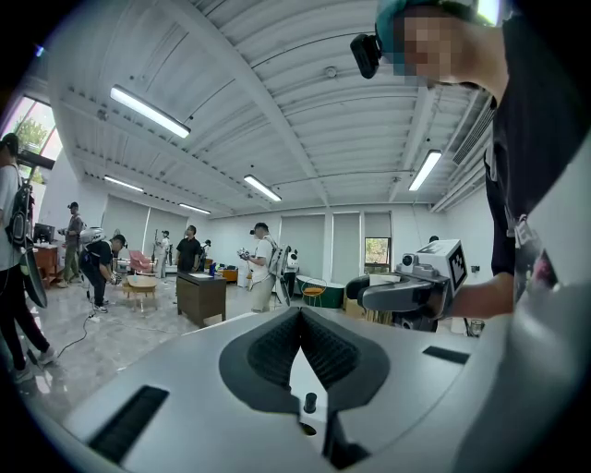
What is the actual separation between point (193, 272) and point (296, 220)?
10.689 feet

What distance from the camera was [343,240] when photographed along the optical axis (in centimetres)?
391.8

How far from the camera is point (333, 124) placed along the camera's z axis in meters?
1.570

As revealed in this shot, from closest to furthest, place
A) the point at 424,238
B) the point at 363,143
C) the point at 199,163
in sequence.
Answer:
the point at 363,143, the point at 199,163, the point at 424,238

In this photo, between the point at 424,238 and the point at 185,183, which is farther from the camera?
the point at 185,183

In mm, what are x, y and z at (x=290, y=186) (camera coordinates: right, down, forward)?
(-151, -1291, 3424)

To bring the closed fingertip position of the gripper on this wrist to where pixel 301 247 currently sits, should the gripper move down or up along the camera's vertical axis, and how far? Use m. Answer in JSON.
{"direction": "down", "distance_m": 0.274}

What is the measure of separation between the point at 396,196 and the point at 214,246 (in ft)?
22.813

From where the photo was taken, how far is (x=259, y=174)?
2926 millimetres

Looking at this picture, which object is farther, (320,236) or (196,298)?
(320,236)

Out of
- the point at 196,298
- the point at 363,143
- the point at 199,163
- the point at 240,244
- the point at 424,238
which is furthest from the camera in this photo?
the point at 240,244

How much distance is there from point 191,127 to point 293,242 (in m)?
3.820

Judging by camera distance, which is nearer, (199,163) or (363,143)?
(363,143)

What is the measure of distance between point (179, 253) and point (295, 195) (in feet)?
10.675

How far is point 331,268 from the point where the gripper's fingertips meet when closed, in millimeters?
4053

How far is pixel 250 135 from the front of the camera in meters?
1.834

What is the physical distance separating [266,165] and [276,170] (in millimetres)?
245

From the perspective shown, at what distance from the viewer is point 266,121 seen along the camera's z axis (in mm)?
1586

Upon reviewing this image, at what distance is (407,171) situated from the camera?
6.257 ft

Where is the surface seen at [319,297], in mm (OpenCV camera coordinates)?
(573, 1489, 3199)

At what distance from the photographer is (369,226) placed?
3.689 meters

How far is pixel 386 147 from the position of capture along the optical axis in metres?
1.797

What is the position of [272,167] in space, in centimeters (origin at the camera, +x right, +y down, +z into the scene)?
(-48.4, -142.9, 268.2)

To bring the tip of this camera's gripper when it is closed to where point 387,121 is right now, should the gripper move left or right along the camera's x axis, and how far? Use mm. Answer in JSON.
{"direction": "right", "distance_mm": 1201}

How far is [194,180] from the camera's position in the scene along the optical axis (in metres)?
3.099

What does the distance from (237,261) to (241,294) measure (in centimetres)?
154.5

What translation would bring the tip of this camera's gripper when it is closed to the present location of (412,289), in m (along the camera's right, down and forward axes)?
(0.130, 0.009, 0.021)
